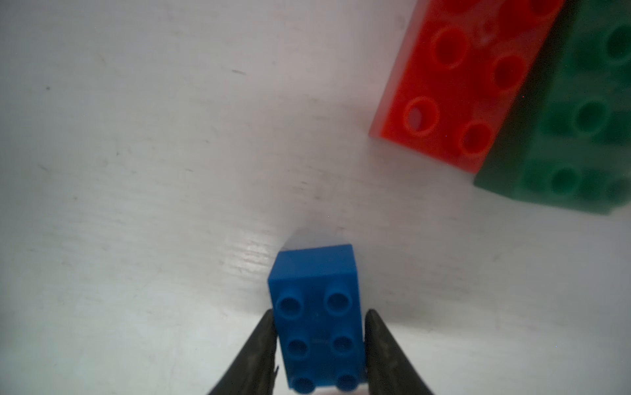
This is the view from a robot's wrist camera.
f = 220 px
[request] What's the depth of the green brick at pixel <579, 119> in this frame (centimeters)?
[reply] That's 6.2 centimeters.
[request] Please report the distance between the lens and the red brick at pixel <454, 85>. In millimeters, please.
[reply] The red brick at pixel <454, 85> sits about 60 millimeters away.
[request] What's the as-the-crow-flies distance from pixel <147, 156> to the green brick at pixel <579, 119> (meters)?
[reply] It comes to 0.142 meters.
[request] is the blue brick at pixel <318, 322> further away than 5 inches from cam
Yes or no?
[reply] No.
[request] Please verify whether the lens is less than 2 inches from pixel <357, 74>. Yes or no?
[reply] No.
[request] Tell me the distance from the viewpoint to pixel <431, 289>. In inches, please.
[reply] Around 3.9 inches.
